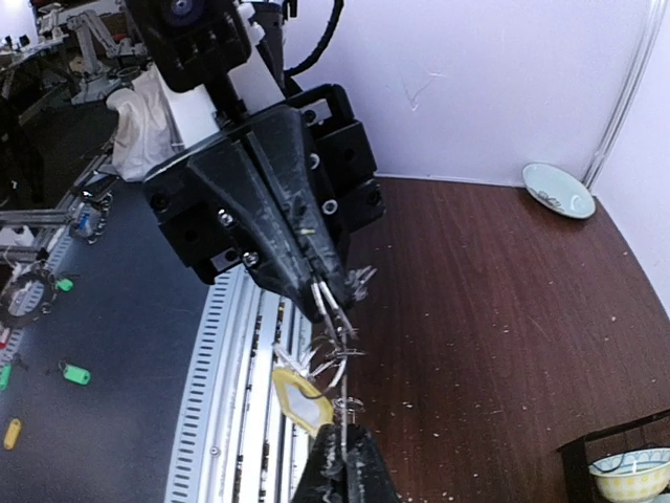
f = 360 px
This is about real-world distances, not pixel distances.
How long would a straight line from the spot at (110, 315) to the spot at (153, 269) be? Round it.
11 centimeters

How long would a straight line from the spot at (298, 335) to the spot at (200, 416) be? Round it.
17 centimeters

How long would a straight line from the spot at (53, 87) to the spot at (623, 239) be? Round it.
458 centimeters

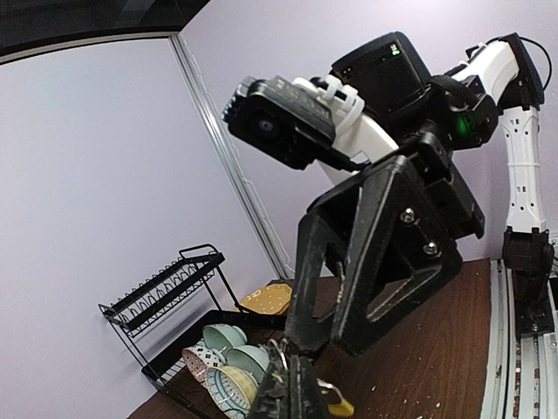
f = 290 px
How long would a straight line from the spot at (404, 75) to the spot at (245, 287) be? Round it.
84 centimeters

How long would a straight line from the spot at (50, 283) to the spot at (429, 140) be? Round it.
72 centimeters

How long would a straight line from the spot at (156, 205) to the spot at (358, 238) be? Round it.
73 centimeters

